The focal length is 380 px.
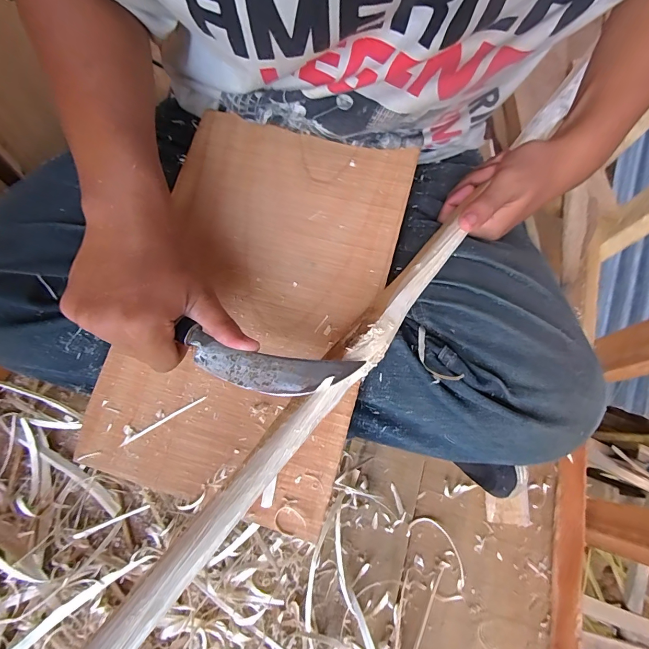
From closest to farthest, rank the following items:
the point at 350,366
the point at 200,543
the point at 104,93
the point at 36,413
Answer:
the point at 200,543 < the point at 350,366 < the point at 104,93 < the point at 36,413

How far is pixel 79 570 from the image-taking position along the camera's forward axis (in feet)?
1.259

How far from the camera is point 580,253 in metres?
0.475

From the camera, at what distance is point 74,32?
24.7 cm

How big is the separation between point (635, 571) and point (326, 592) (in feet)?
4.980

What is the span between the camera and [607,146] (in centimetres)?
30.5

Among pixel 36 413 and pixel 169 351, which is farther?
pixel 36 413

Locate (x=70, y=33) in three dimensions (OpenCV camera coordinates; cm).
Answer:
(-16.7, -19.1, 24.7)

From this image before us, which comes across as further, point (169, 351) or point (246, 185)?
point (246, 185)

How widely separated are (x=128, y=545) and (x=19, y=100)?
473 millimetres

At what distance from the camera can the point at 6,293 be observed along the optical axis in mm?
286

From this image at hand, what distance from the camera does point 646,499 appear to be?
1407mm

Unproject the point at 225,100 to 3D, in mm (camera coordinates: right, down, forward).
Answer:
(-85, -193, 324)

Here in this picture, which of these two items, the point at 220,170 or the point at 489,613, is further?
the point at 489,613

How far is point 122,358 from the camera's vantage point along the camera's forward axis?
305 millimetres

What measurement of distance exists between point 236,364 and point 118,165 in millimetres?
153

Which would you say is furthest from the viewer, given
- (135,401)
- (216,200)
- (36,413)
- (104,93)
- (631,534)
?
(36,413)

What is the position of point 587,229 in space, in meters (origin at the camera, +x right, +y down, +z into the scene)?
(0.340, -0.123, 0.486)

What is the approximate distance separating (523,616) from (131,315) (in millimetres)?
489

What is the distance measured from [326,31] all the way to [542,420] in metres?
0.281

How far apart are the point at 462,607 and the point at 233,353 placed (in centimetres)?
38.5

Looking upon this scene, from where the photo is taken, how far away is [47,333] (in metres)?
0.306

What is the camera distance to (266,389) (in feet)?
0.764
